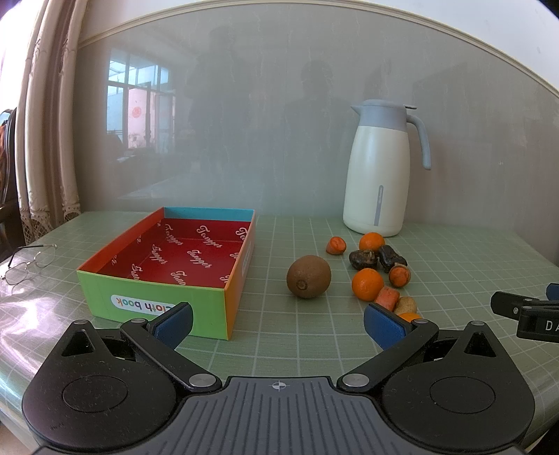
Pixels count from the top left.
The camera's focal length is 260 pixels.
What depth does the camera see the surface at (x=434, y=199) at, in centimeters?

It's 57.1cm away.

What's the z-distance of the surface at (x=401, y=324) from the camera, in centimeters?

It's about 9.8cm away.

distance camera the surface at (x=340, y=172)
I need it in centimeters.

Approximately 57.1cm.

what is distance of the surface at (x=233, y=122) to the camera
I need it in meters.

About 0.544m.

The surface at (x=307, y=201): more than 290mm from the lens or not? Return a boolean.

true

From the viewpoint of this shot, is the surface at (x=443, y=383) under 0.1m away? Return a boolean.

true

